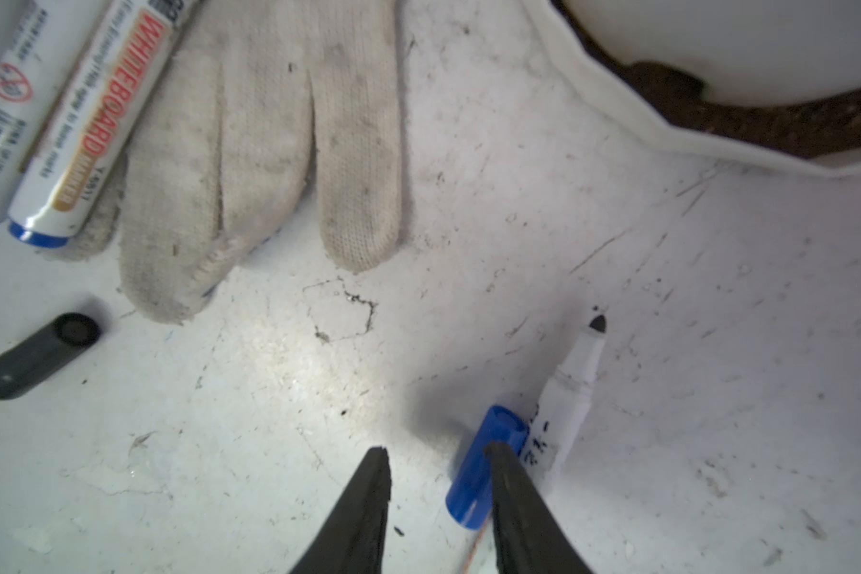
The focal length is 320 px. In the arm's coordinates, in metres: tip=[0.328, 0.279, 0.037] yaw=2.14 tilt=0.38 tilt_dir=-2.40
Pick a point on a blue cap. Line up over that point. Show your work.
Blue cap: pixel (473, 472)
Going straight down, the gripper lands at: (435, 430)
Error right in the image ≈ 0.013 m
Error up in the image ≈ -0.008 m
Image right, in the arm's axes = (cos(yaw), sin(yaw)) = (cos(2.14), sin(2.14)) = (-0.539, 0.842)
Image up, in the arm's axes = (-sin(yaw), cos(yaw)) = (-0.842, -0.539)
Move = error right × image right + error up × image up = 0.013 × (-0.539, 0.842) + (-0.008) × (-0.842, -0.539) = (0.000, 0.015) m
New position = tip + move = (0.328, 0.279) + (0.000, 0.015) = (0.328, 0.294) m
Length of the move = √(0.000² + 0.015²) = 0.015 m
Lined up already (within 0.02 m)? 0.015 < 0.02, so yes
